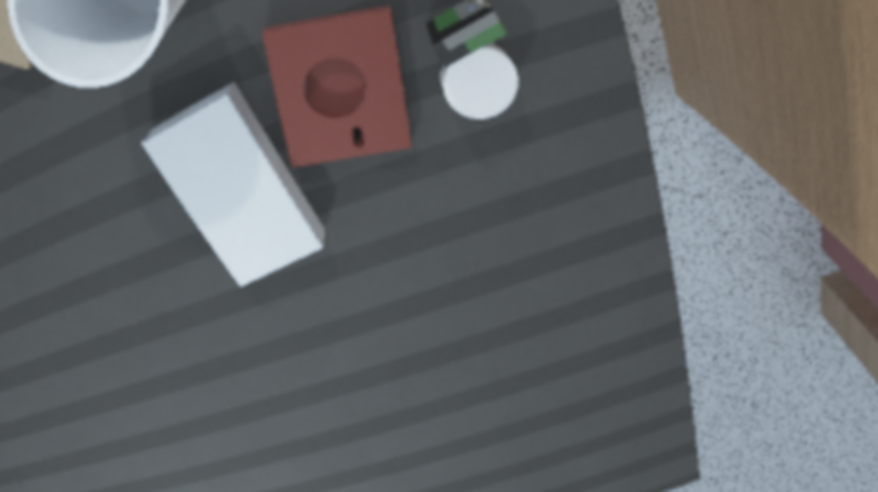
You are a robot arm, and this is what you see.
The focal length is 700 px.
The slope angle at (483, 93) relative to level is 0°.
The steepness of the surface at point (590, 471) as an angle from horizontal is 0°.
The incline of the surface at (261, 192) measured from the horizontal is 0°.
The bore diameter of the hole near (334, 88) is 3.7 cm.
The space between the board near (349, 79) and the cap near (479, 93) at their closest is 2.4 cm.
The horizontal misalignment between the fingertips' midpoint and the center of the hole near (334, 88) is 5.1 cm.
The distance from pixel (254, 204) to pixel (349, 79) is 9.6 cm.
